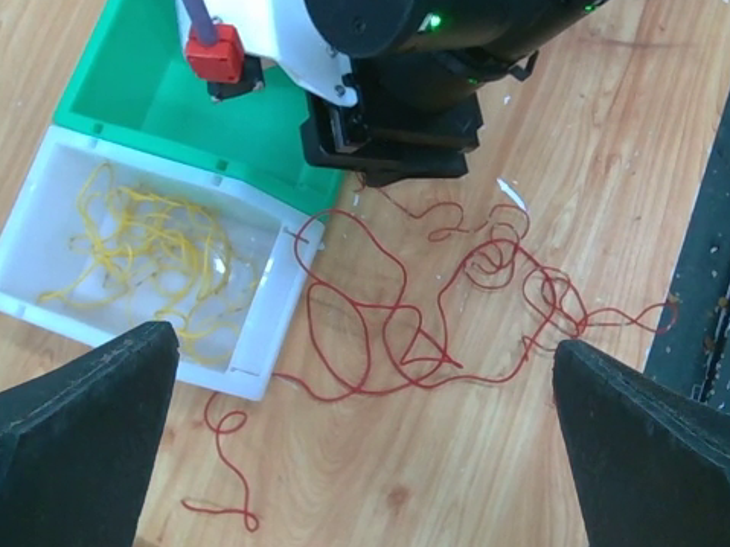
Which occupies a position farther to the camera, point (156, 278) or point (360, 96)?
point (156, 278)

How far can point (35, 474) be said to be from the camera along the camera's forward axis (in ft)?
0.295

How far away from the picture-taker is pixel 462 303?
43.1cm

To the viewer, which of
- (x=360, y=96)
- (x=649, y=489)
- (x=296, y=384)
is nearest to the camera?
(x=649, y=489)

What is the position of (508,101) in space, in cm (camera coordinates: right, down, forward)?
(9.9, -12.0, 45.5)

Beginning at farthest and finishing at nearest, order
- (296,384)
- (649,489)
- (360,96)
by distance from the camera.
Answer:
(296,384) → (360,96) → (649,489)

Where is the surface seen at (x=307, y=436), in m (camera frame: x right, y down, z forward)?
(-0.038, 0.106, 0.429)

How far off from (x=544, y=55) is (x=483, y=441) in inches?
10.49

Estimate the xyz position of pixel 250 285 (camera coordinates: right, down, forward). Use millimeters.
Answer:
(-78, 8, 452)

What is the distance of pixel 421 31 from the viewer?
0.203 m

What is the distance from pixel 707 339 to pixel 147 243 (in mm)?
378

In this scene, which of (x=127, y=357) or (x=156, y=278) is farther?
(x=156, y=278)

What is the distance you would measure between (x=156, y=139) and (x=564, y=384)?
0.330 metres

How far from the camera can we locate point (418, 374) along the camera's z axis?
1.400ft

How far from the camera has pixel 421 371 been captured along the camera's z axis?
1.401 feet

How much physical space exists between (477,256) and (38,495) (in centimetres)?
36.8

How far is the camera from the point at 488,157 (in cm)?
44.9

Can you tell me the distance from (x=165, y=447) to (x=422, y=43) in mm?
337

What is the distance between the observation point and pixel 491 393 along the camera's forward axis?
417 mm

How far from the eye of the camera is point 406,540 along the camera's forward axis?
0.407 metres

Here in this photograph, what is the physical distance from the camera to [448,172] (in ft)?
1.177

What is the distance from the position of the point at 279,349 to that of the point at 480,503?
0.161m

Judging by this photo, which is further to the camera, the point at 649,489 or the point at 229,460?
the point at 229,460
